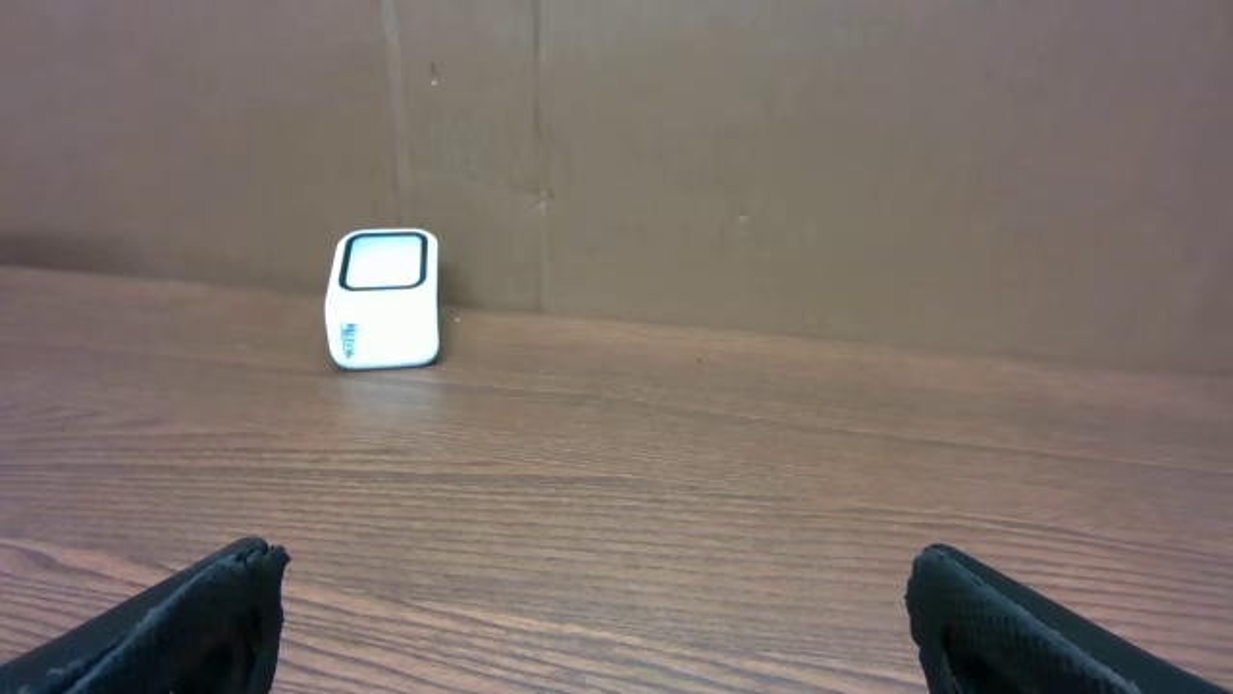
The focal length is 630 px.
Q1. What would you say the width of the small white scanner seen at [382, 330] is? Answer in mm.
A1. 88 millimetres.

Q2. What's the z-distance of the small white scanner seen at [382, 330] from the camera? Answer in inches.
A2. 20.2 inches.

